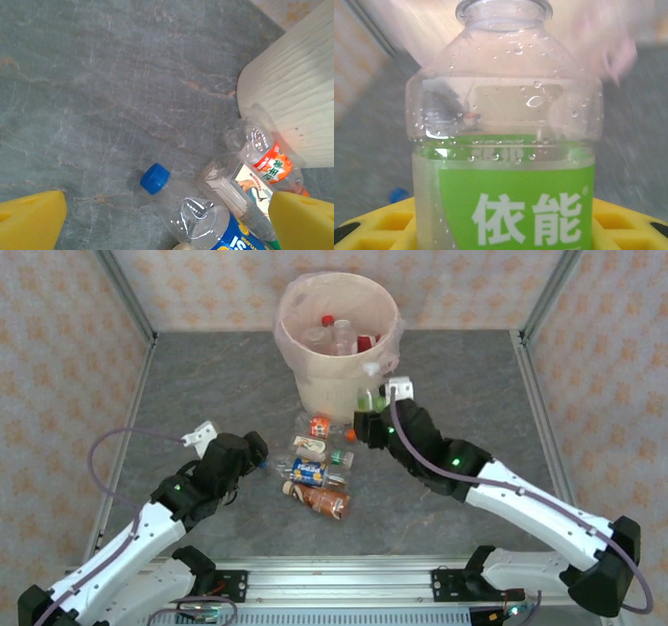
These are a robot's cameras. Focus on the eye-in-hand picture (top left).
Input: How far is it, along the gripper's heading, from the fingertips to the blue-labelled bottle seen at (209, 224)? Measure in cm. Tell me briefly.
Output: Approximately 7.2 centimetres.
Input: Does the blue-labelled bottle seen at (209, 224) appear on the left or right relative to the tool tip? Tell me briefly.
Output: Right, as far as I can tell.
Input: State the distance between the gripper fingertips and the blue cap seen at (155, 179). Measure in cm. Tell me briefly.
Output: Approximately 11.4 centimetres.
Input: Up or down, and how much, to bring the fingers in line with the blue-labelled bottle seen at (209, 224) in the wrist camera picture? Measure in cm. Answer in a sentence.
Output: It's 10.6 centimetres down.
